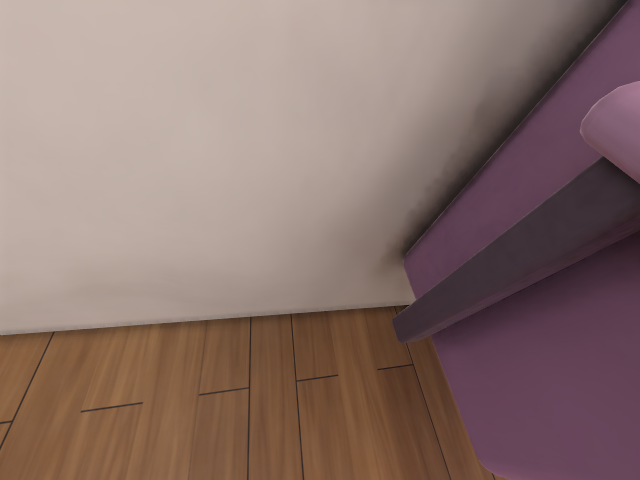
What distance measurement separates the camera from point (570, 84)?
0.865ft

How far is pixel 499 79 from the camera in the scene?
28.1 cm

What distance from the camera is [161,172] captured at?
1.039ft

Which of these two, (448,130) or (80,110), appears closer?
(80,110)

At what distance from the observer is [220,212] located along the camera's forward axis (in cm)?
39.1

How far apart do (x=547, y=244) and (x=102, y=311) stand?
868 millimetres

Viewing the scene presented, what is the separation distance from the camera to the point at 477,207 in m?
0.377

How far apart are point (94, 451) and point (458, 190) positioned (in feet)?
3.125

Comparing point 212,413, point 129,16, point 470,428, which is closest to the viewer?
point 129,16

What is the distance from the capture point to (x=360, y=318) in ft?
2.833

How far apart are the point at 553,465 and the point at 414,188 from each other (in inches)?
15.13

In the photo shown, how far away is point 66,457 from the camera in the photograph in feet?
1.773

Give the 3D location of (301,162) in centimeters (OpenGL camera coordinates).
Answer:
(-2.5, 10.6, -33.5)

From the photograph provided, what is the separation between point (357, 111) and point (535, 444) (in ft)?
1.500

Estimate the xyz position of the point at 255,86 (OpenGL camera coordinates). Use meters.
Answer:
(-0.066, 0.158, -0.251)

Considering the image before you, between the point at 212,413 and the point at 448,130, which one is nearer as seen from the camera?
the point at 448,130

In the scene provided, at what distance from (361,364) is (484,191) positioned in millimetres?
631

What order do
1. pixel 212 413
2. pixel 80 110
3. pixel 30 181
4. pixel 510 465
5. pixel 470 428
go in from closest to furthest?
pixel 80 110, pixel 30 181, pixel 510 465, pixel 470 428, pixel 212 413

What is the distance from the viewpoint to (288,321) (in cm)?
80.9

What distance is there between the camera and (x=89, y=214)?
0.356 metres

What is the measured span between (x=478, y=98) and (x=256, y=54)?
260 millimetres

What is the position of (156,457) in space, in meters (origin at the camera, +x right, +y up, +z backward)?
(-0.380, -0.505, -0.567)

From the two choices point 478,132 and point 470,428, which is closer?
point 478,132
